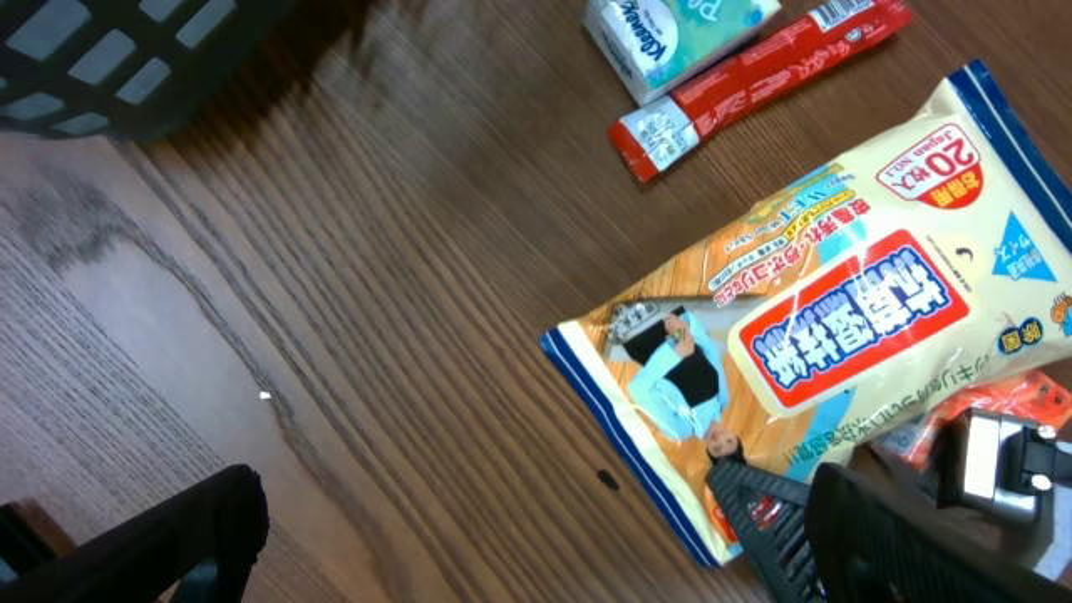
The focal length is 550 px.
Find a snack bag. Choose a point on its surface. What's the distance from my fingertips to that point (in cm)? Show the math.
Where the fingertips would meet: at (531, 495), depth: about 9.5 cm
Snack bag: at (873, 298), depth: about 22.5 cm
Forward = object depth - fingertip depth = 22.5 - 9.5 = 13.0 cm
Right of the fingertips: about 14.1 cm
Down from the fingertips: about -3.5 cm
Straight-line distance = sqrt(forward^2 + right^2 + down^2) = sqrt(13.0^2 + 14.1^2 + (-3.5)^2) = 19.5 cm
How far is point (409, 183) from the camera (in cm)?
26.0
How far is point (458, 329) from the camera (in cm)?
26.1
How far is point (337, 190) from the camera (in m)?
0.258
